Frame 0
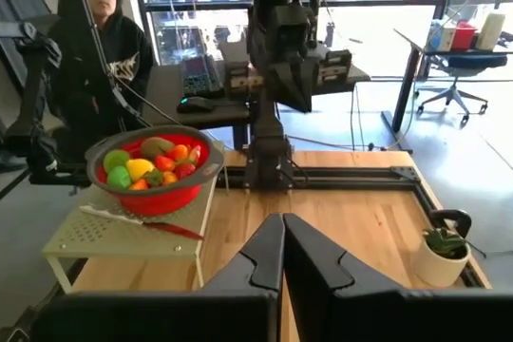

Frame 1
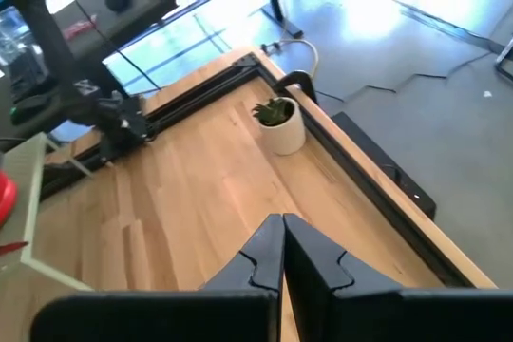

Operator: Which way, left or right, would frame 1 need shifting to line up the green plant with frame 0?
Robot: right
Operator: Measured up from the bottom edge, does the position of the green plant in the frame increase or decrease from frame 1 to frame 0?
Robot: decrease
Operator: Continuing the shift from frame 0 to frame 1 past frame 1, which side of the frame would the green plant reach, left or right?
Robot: left
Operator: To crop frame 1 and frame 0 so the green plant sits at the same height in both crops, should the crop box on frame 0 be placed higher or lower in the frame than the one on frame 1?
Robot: lower
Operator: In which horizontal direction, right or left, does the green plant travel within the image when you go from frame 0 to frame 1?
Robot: left
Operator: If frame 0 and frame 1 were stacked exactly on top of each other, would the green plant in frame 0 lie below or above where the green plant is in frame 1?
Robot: below
